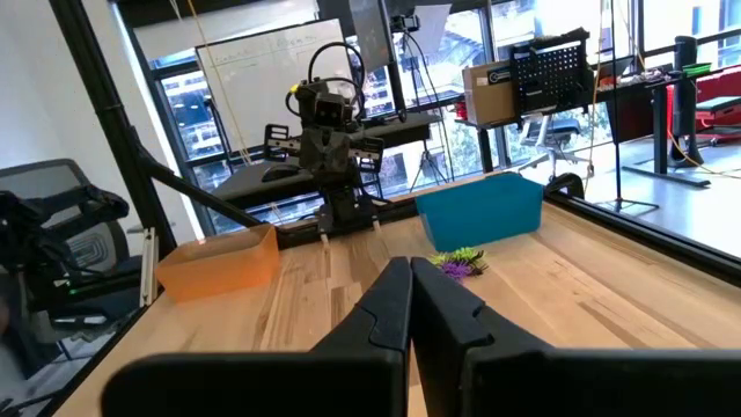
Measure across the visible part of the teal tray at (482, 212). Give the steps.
True span ≈ 18.7 cm
Edges: (424, 225), (542, 196)
Span in pixels = √((542 - 424)² + (225 - 196)²) = 122 px
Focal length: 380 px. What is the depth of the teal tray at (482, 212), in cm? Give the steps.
Distance = focal length · true span / span in pixels = 380 · 18.7 / 122 = 58.2 cm
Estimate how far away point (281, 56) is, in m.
3.090
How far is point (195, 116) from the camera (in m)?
3.456
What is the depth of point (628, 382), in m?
0.035
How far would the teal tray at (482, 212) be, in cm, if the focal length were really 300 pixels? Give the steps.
Distance = focal length · true span / span in pixels = 300 · 18.7 / 122 = 46.0 cm
